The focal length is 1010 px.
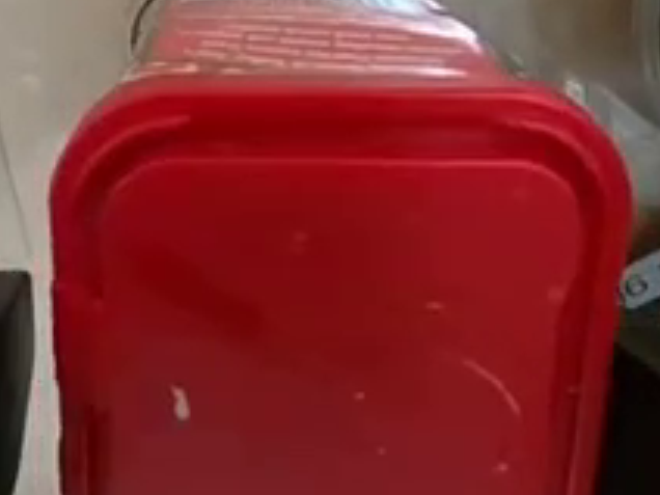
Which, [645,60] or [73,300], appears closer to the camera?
[73,300]

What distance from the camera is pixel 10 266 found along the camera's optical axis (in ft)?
0.563

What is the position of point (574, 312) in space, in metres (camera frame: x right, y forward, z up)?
(0.019, 0.085, -0.005)

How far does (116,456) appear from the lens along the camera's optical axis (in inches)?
3.41

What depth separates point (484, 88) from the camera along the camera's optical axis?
80mm

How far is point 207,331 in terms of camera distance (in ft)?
0.270

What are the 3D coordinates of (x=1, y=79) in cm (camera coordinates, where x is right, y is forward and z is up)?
(-5.4, 15.9, 2.7)

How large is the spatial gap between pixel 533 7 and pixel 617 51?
0.016 metres

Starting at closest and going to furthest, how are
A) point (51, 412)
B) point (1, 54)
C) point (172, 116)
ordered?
point (172, 116)
point (1, 54)
point (51, 412)

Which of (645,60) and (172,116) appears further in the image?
(645,60)

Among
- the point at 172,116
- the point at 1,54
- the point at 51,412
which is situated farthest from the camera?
the point at 51,412

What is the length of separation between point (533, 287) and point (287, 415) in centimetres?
2.3

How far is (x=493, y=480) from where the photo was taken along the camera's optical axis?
0.091 metres

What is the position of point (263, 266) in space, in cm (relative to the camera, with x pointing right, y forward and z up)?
(-0.6, 8.0, -0.1)

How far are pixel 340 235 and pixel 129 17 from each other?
9.1cm

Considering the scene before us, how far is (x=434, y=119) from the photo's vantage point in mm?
78

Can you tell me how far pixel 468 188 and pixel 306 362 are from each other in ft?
0.063

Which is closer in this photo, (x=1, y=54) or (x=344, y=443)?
(x=344, y=443)

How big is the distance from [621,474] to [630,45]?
0.300 ft

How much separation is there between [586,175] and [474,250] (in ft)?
0.033

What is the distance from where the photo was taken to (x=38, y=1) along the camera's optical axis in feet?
0.509

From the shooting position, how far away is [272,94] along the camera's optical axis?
0.077m

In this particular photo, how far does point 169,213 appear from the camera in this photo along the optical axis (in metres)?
0.078
